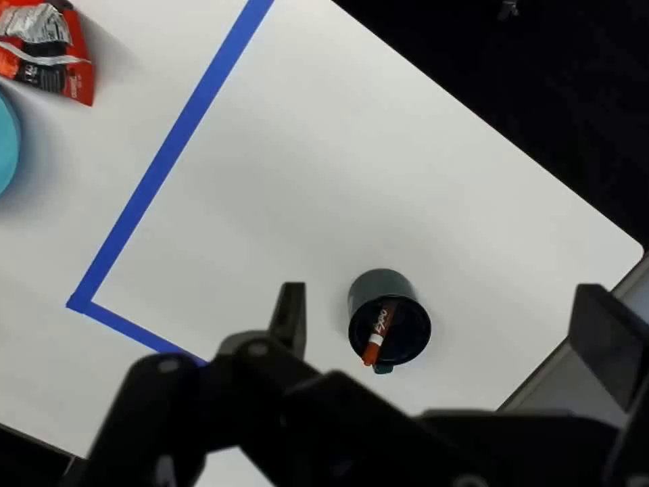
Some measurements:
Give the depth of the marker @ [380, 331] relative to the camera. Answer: 63.0 cm
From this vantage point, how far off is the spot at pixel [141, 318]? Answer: 70.5 cm
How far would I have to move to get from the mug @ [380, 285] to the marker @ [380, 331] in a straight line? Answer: 5.9 cm
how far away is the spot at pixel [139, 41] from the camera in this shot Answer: 57.2 cm
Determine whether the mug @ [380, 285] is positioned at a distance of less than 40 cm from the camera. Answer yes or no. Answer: No
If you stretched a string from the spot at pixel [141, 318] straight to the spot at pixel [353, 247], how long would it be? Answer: 31.4 cm
